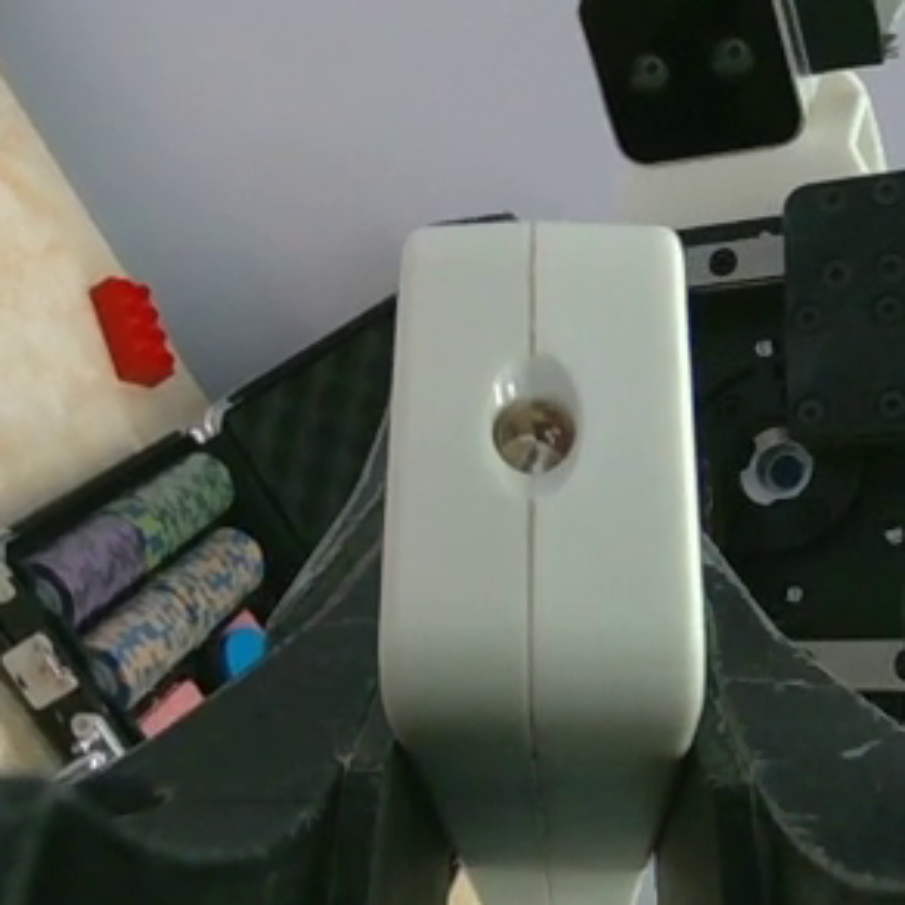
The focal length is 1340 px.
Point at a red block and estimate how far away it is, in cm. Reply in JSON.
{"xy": [128, 320], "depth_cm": 80.3}
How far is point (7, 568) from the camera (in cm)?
57.3
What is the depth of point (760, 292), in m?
0.265
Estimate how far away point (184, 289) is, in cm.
93.6
